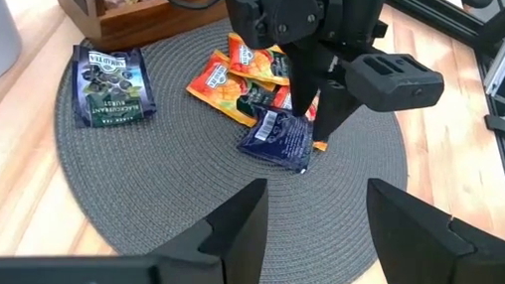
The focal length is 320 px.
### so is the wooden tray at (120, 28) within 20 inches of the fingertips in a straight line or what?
Yes.

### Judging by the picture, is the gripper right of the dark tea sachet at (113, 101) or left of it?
right

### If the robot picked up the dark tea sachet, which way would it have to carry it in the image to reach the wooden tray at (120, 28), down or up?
up

